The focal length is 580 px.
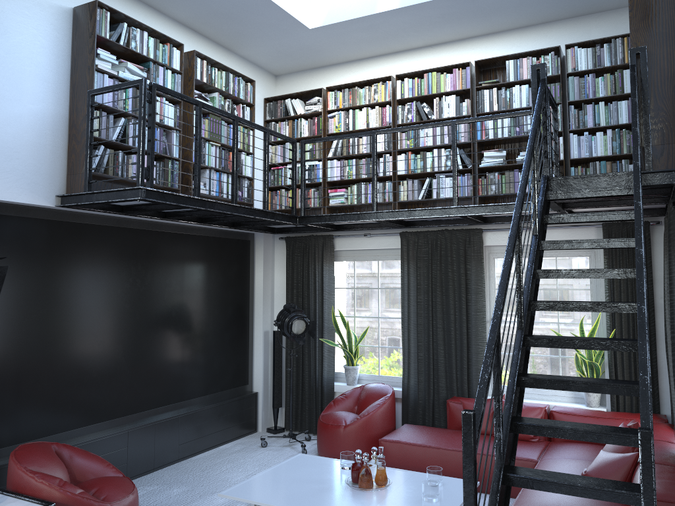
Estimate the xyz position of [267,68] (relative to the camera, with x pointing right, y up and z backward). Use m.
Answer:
(-0.89, 2.06, -7.44)

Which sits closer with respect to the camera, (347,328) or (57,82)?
(57,82)

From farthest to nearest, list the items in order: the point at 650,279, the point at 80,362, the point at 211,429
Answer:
the point at 211,429 → the point at 650,279 → the point at 80,362

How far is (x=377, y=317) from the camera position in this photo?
6.92 meters

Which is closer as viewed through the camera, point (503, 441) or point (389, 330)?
point (503, 441)

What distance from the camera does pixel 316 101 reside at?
23.3 ft

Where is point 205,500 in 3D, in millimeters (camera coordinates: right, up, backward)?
(-1103, -2262, -4877)

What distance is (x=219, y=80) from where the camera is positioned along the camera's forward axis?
20.5 feet

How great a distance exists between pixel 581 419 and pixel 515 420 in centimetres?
313

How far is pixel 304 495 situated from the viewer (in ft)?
14.2

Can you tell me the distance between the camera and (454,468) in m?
5.14

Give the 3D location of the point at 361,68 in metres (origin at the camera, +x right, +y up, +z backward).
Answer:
(0.29, 1.97, -7.14)

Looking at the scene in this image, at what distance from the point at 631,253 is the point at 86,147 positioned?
493 centimetres

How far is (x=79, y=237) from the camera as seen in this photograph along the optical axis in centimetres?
507

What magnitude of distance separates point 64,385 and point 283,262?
3.15 meters

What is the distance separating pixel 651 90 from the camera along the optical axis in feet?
12.6

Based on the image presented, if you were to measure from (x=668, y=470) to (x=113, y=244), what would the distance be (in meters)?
4.72

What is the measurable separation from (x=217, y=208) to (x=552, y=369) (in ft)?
12.2

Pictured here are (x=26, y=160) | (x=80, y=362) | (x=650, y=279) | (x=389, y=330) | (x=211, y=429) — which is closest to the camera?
(x=26, y=160)

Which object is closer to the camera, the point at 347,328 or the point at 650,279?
the point at 650,279

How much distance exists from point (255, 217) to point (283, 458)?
2.54 meters

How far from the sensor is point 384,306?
6.91 m

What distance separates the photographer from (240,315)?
23.1 feet
